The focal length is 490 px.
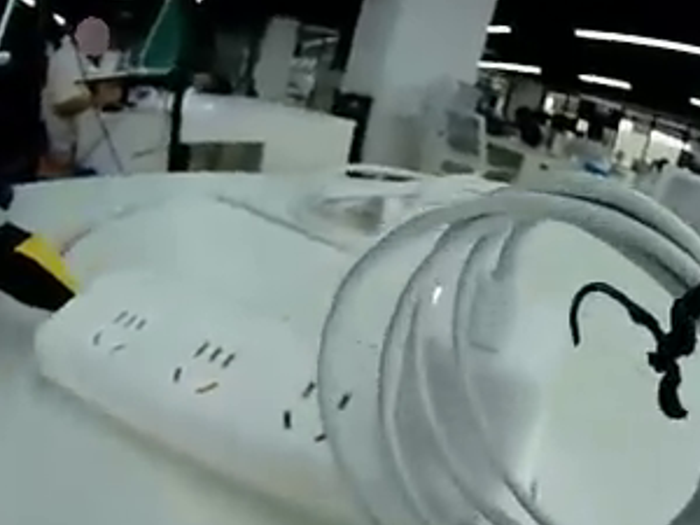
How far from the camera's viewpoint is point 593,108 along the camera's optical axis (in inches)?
176.94

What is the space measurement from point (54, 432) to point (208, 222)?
28.4 cm

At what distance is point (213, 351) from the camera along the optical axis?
17.4cm

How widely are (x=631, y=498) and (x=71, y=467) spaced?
0.726ft

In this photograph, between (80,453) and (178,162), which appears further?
(178,162)

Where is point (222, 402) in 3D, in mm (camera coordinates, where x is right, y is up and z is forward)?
(-42, -42, 150)

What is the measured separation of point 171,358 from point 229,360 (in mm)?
23

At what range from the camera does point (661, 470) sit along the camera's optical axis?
7.07 inches

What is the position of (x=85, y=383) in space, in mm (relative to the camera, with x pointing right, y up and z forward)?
(-102, -39, 165)

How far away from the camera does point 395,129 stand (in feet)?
15.333

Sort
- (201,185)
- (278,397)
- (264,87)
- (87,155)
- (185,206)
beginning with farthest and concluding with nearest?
(264,87)
(87,155)
(201,185)
(185,206)
(278,397)

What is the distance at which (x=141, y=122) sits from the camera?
183.9 centimetres

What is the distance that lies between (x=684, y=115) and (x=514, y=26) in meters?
2.088

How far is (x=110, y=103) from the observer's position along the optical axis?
6.124 ft

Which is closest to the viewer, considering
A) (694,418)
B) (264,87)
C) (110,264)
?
(694,418)

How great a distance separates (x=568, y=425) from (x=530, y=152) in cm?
324.3

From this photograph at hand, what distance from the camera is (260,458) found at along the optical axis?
0.136 metres

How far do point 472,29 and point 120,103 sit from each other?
372.4cm

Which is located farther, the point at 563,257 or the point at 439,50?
the point at 439,50

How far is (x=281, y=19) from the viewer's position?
5.190m

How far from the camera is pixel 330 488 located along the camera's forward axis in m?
0.132

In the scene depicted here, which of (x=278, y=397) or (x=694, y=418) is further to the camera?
(x=694, y=418)

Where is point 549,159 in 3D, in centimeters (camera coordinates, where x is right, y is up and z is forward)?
(123.8, 70.7, 298.6)
